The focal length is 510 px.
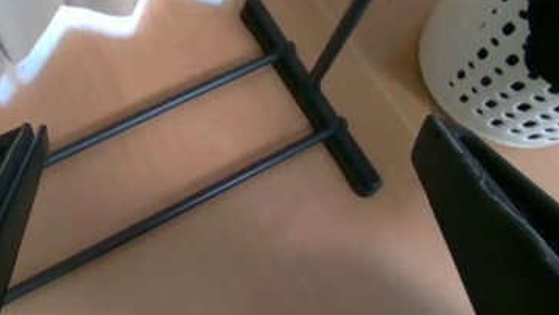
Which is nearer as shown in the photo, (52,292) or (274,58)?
(52,292)

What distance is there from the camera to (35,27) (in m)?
0.76

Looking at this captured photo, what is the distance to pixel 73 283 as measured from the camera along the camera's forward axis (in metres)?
0.72

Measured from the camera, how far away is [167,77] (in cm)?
87.7

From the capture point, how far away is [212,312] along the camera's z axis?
0.75 m

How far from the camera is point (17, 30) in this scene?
721mm

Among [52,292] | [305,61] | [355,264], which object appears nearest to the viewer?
[52,292]

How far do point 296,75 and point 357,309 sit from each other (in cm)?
39.2

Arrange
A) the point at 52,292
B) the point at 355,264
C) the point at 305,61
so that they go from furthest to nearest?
1. the point at 305,61
2. the point at 355,264
3. the point at 52,292

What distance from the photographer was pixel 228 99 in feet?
2.90

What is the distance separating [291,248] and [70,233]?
344 millimetres

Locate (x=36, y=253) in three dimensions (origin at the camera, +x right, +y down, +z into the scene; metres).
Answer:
(-0.367, 0.145, 0.722)

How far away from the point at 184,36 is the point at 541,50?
0.55 metres

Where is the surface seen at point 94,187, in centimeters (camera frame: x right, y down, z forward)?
(-29.5, 4.8, 77.7)

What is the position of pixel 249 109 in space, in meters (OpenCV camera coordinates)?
(-0.055, -0.083, 0.885)

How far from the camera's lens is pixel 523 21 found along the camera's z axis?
0.71 meters

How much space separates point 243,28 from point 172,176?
31.8 cm

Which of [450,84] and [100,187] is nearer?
[100,187]

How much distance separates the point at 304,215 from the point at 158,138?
270 millimetres

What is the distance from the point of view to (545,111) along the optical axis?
0.81 meters

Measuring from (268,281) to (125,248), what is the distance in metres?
0.22

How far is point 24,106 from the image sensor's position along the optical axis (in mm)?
801
